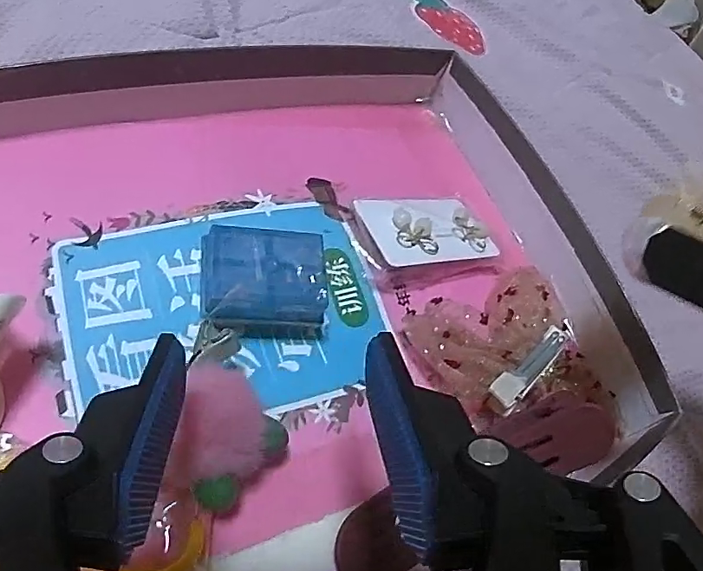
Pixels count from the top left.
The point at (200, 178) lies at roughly 22 centimeters from the camera.
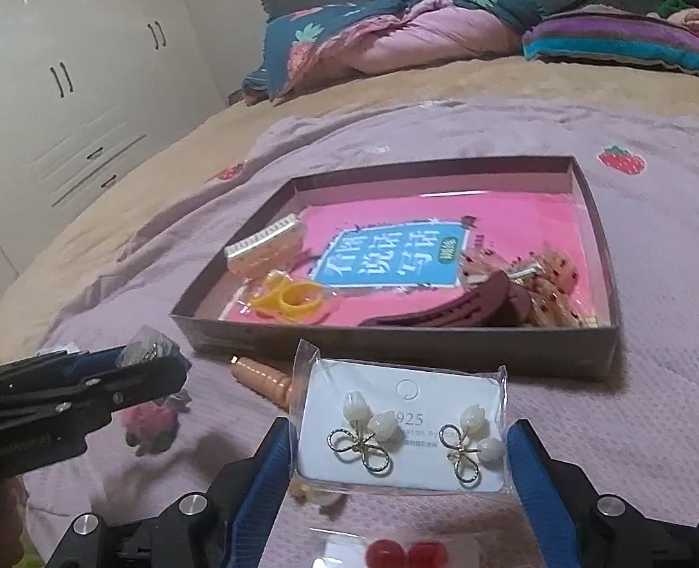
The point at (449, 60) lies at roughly 115 centimeters from the camera.
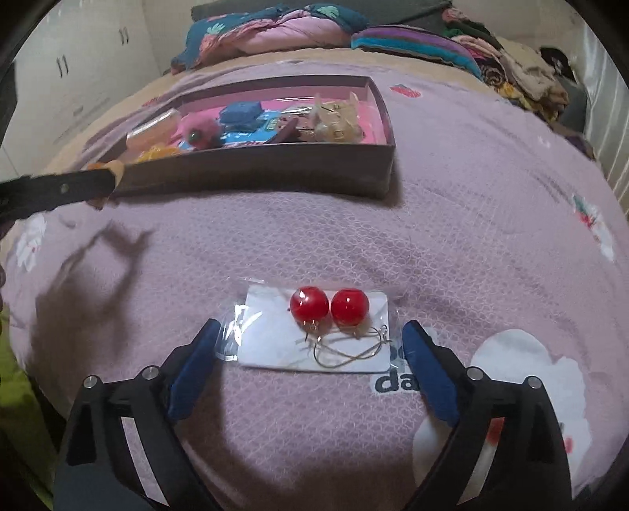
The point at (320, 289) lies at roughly 12 centimeters from the camera.
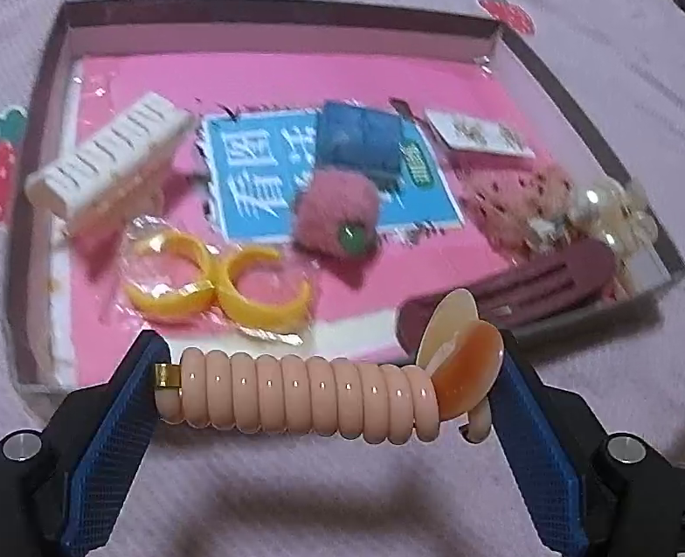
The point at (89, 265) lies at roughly 20 centimeters from the camera.
